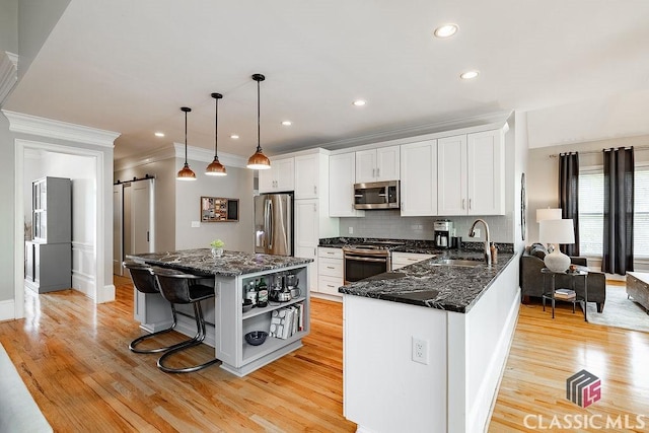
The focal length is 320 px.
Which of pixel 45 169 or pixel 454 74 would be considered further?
pixel 45 169

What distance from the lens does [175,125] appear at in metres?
4.32

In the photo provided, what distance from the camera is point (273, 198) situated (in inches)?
209

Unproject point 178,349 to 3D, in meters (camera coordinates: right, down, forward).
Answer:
(-1.36, 1.24, 2.94)

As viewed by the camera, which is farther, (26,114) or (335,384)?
(26,114)

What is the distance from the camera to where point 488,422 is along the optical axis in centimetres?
192

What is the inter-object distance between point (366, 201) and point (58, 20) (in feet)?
12.5

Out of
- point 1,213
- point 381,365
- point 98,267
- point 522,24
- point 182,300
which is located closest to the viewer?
point 381,365

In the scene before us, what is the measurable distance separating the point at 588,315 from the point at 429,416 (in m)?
3.66

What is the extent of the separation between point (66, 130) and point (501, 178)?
5764 mm

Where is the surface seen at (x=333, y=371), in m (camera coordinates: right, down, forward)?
(0.07, 1.28, 2.61)

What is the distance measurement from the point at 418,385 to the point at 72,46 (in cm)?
323

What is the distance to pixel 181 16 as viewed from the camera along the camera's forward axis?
2002mm

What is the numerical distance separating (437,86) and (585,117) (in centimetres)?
478

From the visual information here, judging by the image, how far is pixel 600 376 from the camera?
2486 mm

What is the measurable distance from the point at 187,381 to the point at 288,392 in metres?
0.81

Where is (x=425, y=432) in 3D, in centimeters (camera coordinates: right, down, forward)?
(50, 107, 156)

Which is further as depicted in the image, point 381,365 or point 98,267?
point 98,267

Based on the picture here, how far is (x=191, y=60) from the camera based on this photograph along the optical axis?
2539mm

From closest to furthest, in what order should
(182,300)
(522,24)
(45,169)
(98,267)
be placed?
(522,24), (182,300), (98,267), (45,169)

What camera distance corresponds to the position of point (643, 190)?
5.97m

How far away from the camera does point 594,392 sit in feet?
7.47

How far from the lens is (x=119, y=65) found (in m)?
2.62
